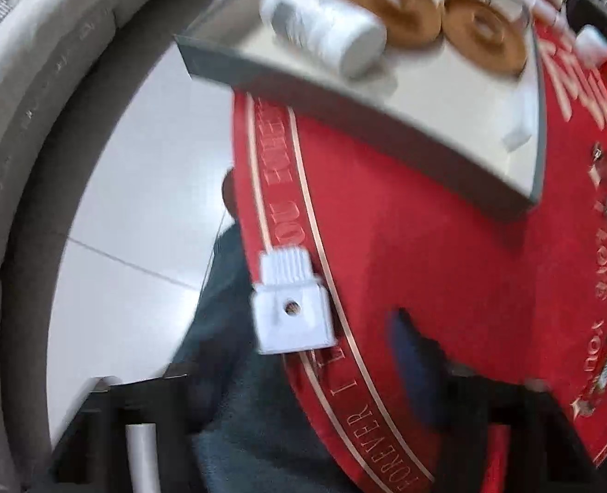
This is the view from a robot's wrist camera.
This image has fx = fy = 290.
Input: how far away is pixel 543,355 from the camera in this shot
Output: 117 mm.
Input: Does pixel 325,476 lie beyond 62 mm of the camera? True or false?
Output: True.
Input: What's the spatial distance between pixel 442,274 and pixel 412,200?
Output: 40 mm.
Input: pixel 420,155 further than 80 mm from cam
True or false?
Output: True.
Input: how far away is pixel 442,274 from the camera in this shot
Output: 126 mm.
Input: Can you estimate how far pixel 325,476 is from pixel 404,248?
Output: 123 mm.
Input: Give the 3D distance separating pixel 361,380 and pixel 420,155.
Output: 107 mm.
